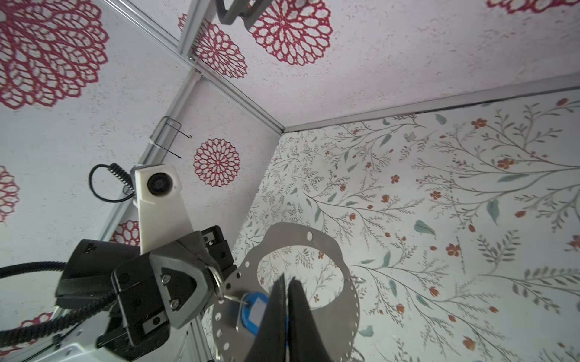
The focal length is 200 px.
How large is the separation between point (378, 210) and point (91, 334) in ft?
1.487

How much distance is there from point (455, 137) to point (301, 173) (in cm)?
37.3

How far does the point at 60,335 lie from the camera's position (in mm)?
259

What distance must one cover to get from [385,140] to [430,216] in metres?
0.182

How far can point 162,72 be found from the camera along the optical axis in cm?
63.7

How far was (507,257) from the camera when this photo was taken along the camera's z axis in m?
0.244

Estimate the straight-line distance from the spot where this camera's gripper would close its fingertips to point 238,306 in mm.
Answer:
68

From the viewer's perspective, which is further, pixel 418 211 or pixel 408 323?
pixel 418 211

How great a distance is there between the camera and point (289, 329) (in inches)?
2.79

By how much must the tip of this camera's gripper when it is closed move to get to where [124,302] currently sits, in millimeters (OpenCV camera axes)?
(-135, 47, 73)

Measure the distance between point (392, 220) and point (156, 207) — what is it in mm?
359

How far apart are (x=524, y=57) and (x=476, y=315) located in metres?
0.348

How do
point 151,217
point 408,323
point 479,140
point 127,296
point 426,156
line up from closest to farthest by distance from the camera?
point 127,296, point 151,217, point 408,323, point 479,140, point 426,156

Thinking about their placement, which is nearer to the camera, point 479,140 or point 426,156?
point 479,140

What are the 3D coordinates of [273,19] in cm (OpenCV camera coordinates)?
(-3.0, -30.7, 42.3)

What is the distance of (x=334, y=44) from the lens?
41.5 centimetres

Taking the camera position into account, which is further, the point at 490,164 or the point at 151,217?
the point at 490,164

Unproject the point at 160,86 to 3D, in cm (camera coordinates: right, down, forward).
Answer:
(-40.2, -26.5, 63.8)

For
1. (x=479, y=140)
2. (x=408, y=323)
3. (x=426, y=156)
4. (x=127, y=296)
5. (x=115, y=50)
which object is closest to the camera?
(x=127, y=296)

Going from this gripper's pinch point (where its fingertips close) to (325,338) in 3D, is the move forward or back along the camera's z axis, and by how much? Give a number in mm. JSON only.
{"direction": "forward", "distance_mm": 31}

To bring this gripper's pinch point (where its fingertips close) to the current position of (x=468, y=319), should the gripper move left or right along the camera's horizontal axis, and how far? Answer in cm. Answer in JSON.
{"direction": "right", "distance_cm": 22.1}

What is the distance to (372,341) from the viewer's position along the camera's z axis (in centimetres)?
31.1

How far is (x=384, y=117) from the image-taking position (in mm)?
486

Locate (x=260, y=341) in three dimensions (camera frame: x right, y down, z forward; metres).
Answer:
(-0.008, 0.047, 0.061)

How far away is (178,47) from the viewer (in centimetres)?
61.8

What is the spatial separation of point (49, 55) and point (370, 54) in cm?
76.5

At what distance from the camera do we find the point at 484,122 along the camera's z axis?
319 mm
